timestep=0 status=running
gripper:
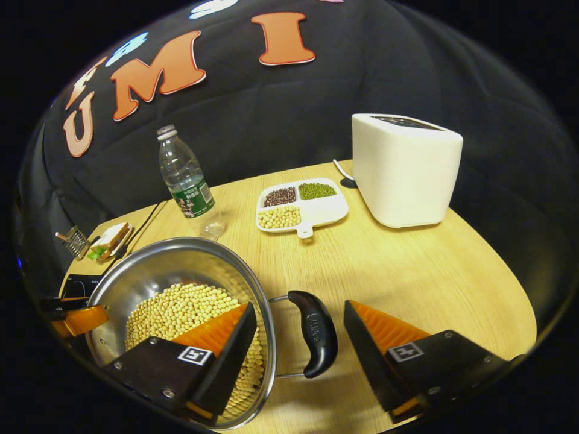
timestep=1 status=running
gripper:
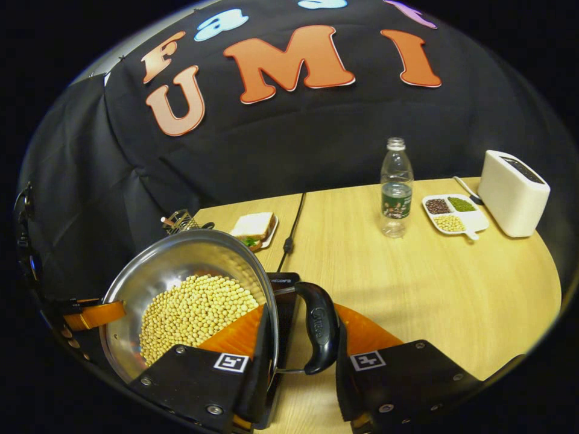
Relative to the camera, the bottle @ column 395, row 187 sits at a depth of 29 cm.
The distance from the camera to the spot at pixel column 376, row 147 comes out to 54 cm.
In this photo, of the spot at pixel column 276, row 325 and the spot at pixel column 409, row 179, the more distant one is the spot at pixel column 409, row 179.
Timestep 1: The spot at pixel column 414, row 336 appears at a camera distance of 18 cm.
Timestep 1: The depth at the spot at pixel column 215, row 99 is 50 cm.
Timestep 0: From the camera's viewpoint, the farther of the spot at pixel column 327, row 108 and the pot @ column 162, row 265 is the spot at pixel column 327, row 108.
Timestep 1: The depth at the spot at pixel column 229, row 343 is 8 cm.
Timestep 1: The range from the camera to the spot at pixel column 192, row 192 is 80 cm.
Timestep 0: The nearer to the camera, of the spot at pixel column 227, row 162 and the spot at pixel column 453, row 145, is the spot at pixel column 453, row 145.
